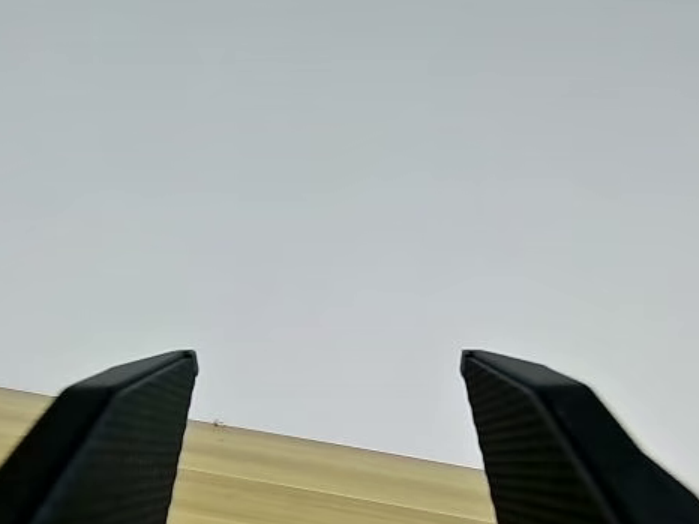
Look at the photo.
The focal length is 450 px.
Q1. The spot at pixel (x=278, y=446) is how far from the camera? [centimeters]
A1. 56 centimeters

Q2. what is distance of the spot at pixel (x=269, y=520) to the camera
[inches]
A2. 15 inches

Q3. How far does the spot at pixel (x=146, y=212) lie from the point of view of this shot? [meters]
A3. 0.61 meters

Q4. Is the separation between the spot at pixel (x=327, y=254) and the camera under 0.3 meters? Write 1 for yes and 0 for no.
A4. 0

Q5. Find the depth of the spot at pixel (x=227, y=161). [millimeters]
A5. 599 millimeters

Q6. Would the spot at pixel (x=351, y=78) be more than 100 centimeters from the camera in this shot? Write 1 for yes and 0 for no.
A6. 0

